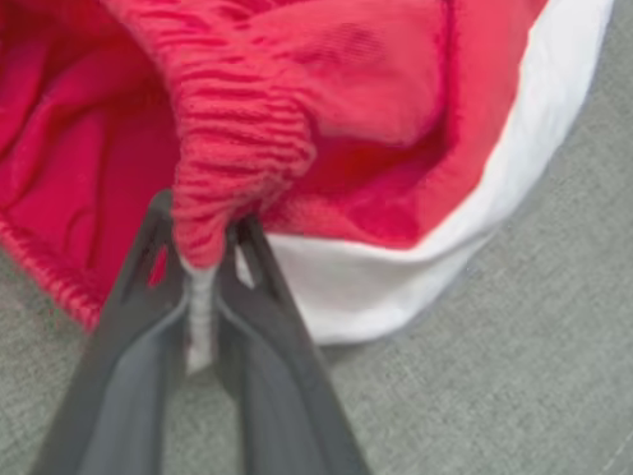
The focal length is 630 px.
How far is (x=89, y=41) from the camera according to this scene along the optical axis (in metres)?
0.140

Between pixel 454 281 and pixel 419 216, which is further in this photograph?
pixel 454 281

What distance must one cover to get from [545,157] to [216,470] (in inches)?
4.49

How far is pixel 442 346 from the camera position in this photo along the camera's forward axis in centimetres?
15.5

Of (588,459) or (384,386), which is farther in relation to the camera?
(588,459)

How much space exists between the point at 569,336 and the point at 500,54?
73mm

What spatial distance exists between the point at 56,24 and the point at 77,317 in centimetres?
7.5

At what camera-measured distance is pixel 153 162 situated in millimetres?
137

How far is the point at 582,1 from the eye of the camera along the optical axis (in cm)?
20.0

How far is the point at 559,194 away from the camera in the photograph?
194 mm

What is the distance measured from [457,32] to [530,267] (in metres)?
0.064

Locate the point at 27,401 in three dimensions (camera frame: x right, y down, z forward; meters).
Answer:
(-0.052, 0.030, 0.108)

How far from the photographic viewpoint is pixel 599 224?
0.649ft

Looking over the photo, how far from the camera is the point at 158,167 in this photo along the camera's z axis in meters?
0.137

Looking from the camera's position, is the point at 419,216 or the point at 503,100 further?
the point at 503,100

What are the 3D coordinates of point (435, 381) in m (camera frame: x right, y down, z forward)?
(0.026, 0.032, 0.151)

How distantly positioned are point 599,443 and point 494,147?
7.6cm

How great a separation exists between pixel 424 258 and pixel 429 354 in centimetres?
2.7

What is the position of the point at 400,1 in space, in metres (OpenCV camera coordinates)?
(0.019, -0.055, 0.148)

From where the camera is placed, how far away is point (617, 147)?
8.53 inches

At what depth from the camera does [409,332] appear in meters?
0.152
